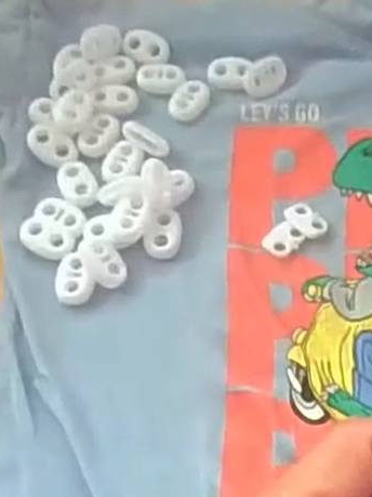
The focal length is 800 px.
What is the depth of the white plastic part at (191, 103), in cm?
36.4
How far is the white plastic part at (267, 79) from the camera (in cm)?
36.8
